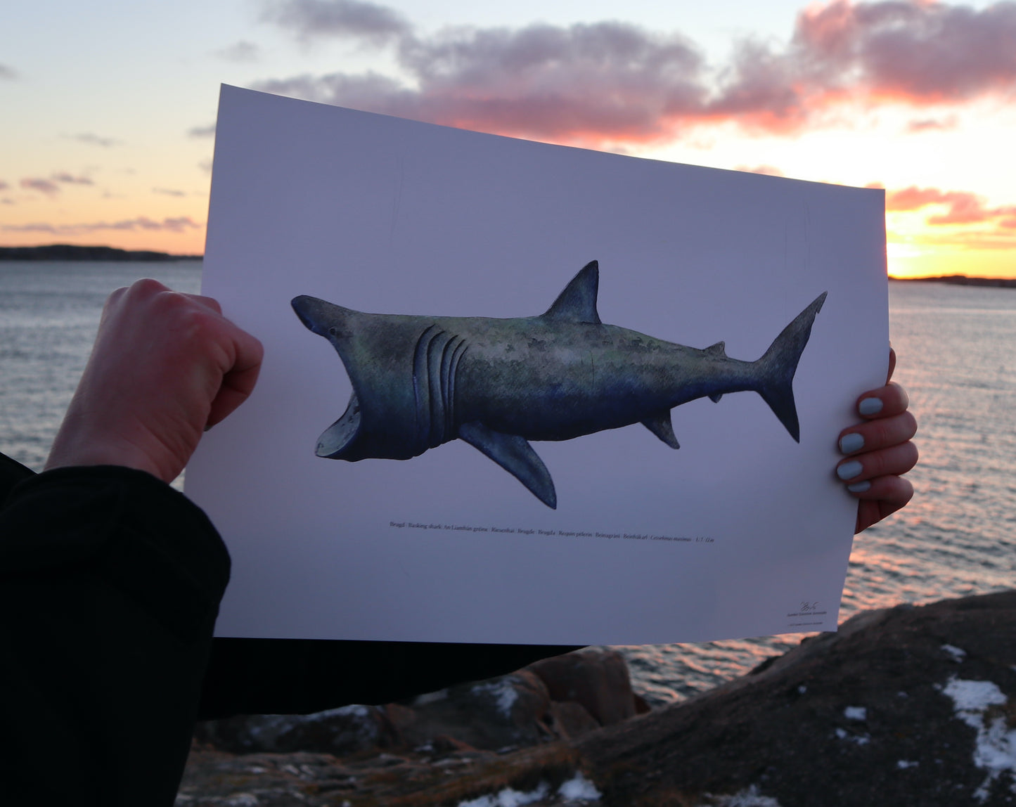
**From where this photo was taken, how far away is the white poster at 531,386? (Unit: cm) Tell me briefly.**
Looks like 58.2 cm.

**Estimate how far from the lens point 370,454 is. (Unit: cm) Tell me briefly.**
Roughly 56.0 cm from the viewpoint.

**Depth estimate for point 219,354, please. (Unit: cm) Tell me briefly.**
Estimated at 46.7 cm.

**Give me the depth of point 326,650. (Unit: cm) Tell me briefly.**
I'd say 59.8 cm.

